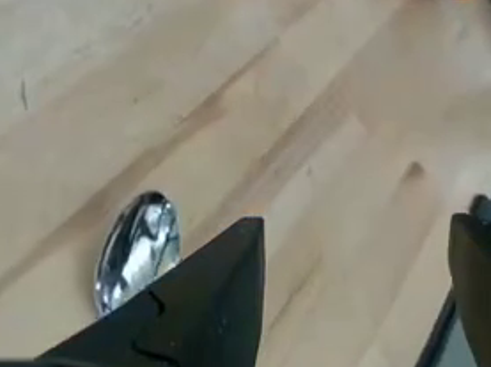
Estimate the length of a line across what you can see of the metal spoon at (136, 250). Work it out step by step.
Physical size ≈ 5.0 cm
Endpoints: (94, 293), (177, 210)
Size in the image = √((177 − 94)² + (293 − 210)²) = 117 px
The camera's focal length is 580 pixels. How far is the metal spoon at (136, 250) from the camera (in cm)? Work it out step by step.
Distance from the camera = focal length × physical size ÷ size in the image = 580 × 5.0 ÷ 117 = 24.8 cm
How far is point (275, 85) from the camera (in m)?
0.363
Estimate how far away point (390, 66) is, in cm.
45.2
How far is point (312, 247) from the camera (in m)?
0.352
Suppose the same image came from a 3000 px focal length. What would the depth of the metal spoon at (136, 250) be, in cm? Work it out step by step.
Distance from the camera = focal length × physical size ÷ size in the image = 3000 × 5.0 ÷ 117 = 128.2 cm
